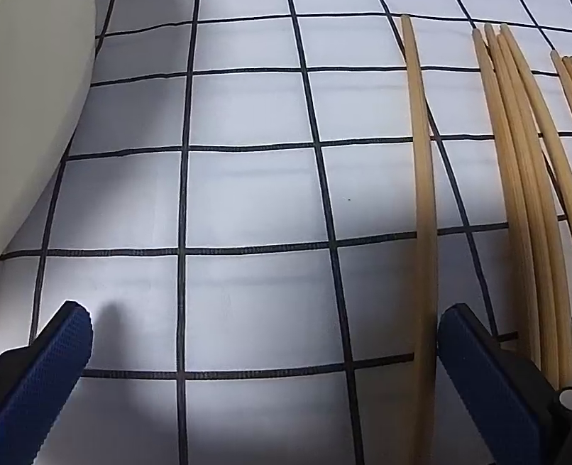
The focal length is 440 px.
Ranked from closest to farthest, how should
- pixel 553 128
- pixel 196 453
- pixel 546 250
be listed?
pixel 196 453 → pixel 546 250 → pixel 553 128

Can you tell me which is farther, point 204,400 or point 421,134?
point 421,134

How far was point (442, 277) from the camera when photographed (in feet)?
0.431

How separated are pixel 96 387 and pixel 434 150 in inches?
5.47

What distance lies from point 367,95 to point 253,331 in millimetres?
102

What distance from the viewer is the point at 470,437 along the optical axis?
109mm

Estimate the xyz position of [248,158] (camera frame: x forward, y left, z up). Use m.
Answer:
(0.150, 0.013, 0.026)

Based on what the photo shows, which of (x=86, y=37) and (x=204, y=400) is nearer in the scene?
(x=204, y=400)

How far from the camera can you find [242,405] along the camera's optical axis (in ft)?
0.370

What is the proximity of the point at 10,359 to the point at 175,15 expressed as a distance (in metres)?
0.173

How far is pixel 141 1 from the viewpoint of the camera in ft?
0.633

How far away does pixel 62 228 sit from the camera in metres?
0.133

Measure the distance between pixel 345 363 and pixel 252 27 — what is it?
14.9cm

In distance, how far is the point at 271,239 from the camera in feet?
0.447

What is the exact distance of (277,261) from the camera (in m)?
0.133

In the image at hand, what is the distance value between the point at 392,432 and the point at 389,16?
18.0cm

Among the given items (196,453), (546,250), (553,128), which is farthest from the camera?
(553,128)

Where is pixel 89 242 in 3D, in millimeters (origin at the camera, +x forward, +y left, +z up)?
(132, 64, -4)

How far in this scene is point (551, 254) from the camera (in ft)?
0.438

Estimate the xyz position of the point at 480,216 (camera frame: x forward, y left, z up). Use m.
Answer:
(0.141, -0.068, 0.004)

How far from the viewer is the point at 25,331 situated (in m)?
0.117

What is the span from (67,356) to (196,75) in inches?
4.78

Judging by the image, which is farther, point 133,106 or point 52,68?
point 133,106
